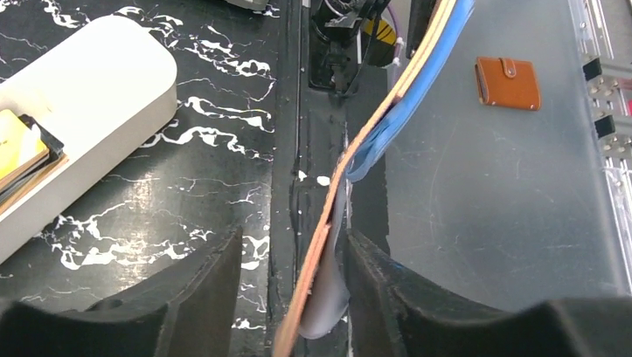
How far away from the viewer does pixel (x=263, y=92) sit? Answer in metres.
0.492 m
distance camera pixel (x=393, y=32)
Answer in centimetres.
57.9 cm
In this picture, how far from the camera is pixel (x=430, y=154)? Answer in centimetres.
53.8 cm
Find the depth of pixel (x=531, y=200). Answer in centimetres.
56.6 cm
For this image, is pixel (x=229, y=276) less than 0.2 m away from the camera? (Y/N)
Y
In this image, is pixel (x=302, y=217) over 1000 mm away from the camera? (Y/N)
N
